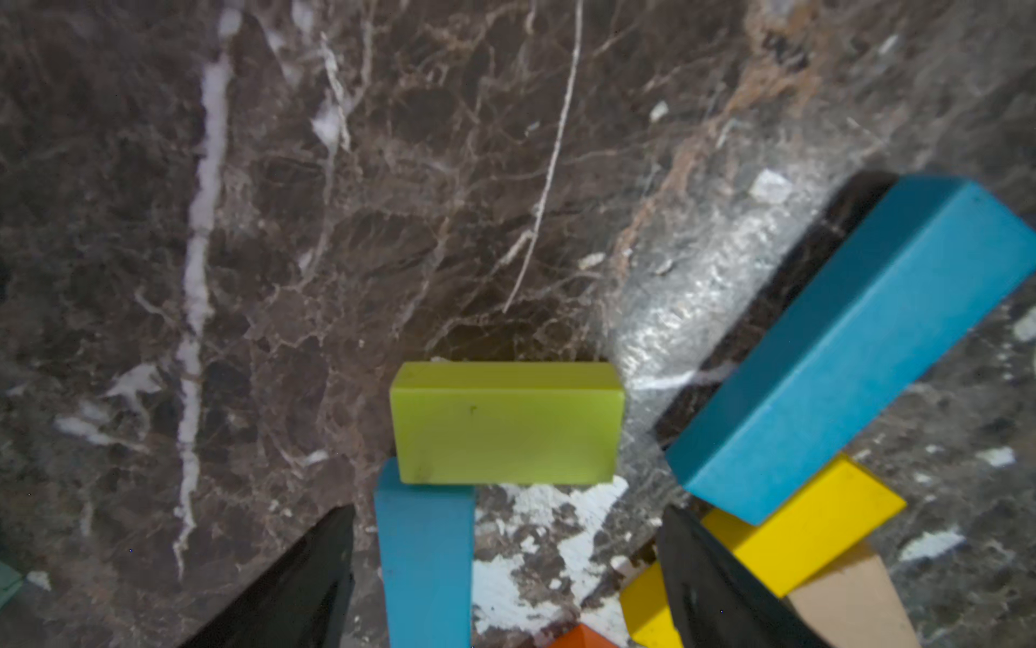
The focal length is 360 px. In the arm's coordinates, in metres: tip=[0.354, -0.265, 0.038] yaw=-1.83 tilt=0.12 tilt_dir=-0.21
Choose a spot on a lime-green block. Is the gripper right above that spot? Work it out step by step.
Lime-green block: pixel (487, 422)
Where the gripper would land: (506, 462)
Error right in the picture ≈ -0.005 m
Error up in the picture ≈ 0.026 m
Picture right, in the arm's axes = (cos(yaw), sin(yaw)) = (cos(-1.83), sin(-1.83)) = (-0.256, -0.967)
Picture up, in the arm's axes = (-sin(yaw), cos(yaw)) = (0.967, -0.256)
Move = error right * picture right + error up * picture up = -0.005 * (-0.256, -0.967) + 0.026 * (0.967, -0.256) = (0.026, -0.002) m
Goal = tip + move = (0.354, -0.265) + (0.026, -0.002) = (0.380, -0.267) m
Distance to move = sqrt(0.026^2 + (-0.002)^2) = 0.026 m
Lined up (within 0.02 m)? 0.026 >= 0.02, so no
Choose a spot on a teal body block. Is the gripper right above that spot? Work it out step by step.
Teal body block: pixel (936, 255)
Where the gripper would land: (506, 462)
Error right in the picture ≈ 0.091 m
Error up in the picture ≈ 0.067 m
Picture right, in the arm's axes = (cos(yaw), sin(yaw)) = (cos(-1.83), sin(-1.83)) = (-0.256, -0.967)
Picture up, in the arm's axes = (-sin(yaw), cos(yaw)) = (0.967, -0.256)
Move = error right * picture right + error up * picture up = 0.091 * (-0.256, -0.967) + 0.067 * (0.967, -0.256) = (0.041, -0.105) m
Goal = tip + move = (0.354, -0.265) + (0.041, -0.105) = (0.395, -0.370) m
Distance to move = sqrt(0.041^2 + (-0.105)^2) = 0.113 m
Lined up (within 0.02 m)? 0.113 >= 0.02, so no
